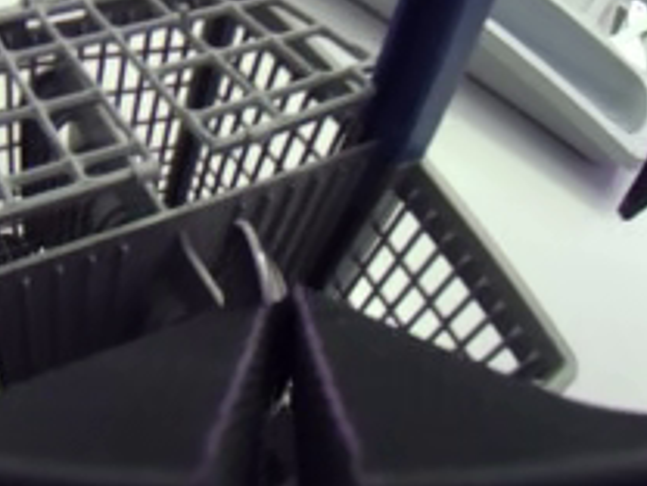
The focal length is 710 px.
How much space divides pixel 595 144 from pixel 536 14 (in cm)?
10.4

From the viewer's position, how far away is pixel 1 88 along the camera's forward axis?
0.29 metres

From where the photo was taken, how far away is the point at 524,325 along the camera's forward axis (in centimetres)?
15.7

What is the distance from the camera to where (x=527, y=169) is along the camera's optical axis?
373 mm

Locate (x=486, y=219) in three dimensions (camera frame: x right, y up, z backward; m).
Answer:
(0.080, 0.010, -0.341)

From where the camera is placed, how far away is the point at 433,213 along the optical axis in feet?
0.56

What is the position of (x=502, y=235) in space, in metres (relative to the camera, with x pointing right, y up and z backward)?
(0.087, 0.002, -0.337)

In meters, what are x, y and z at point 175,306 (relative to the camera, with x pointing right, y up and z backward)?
(-0.033, -0.015, -0.156)

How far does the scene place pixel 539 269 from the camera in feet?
1.09

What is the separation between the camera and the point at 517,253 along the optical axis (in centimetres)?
33.3

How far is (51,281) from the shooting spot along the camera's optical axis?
0.13 m

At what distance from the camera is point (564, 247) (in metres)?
0.35

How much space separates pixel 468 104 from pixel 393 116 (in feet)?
0.80

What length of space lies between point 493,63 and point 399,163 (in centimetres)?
24.2

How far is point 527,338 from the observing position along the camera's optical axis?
15.6cm
